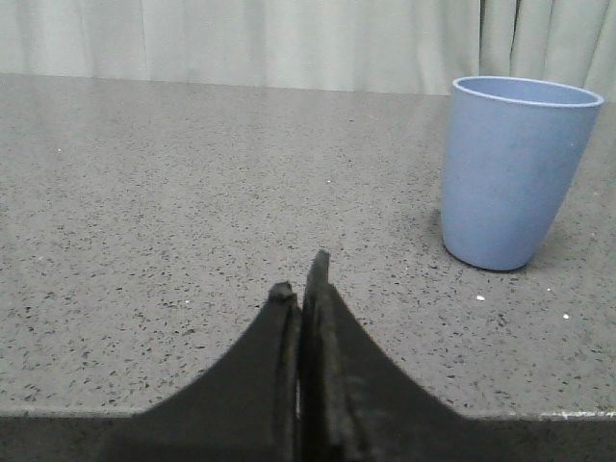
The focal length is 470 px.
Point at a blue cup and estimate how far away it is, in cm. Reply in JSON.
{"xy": [518, 132], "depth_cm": 24.1}
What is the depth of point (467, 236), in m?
0.288
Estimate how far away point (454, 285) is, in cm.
27.5
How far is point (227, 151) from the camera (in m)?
0.468
